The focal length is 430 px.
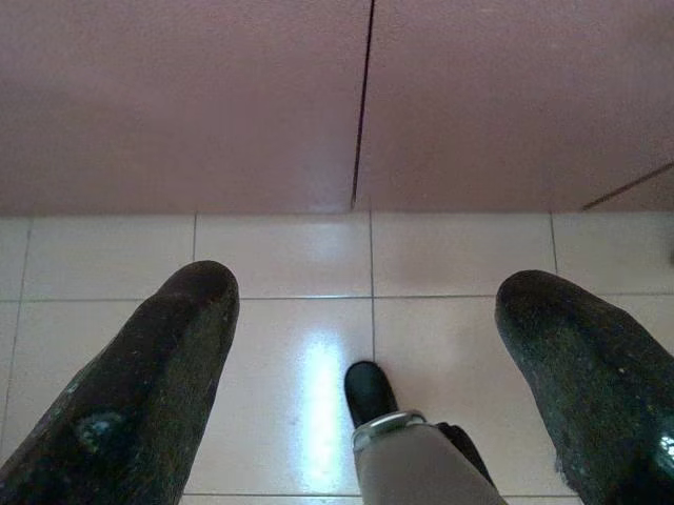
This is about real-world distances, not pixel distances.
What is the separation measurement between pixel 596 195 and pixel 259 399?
1.931 ft

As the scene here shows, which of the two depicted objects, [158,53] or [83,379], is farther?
[158,53]

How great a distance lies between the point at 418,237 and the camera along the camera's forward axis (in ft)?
2.262

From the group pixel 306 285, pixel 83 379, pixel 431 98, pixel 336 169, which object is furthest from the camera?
pixel 306 285

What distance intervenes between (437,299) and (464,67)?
0.424m

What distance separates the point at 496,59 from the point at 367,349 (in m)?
0.471

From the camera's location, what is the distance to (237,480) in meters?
0.645

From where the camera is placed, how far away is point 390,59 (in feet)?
1.012

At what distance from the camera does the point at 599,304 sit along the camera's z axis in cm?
7.7

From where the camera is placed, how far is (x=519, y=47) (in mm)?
296

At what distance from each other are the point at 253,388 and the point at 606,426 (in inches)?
25.75

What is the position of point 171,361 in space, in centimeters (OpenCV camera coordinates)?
(-2.6, 1.7, 6.5)

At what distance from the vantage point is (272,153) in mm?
458

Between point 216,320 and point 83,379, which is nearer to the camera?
point 83,379

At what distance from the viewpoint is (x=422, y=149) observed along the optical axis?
1.497 ft

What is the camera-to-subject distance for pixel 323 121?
0.394 m

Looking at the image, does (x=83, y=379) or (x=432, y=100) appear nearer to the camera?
(x=83, y=379)

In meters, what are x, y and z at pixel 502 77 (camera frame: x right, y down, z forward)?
(0.127, -0.135, 0.330)

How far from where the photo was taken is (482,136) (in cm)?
42.7

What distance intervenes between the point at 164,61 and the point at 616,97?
1.195 feet

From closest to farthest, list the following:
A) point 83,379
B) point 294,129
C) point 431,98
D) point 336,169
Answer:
point 83,379, point 431,98, point 294,129, point 336,169

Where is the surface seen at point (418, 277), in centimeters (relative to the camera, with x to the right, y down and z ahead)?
(12.7, 4.3, 68.1)

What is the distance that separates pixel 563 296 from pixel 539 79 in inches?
12.18
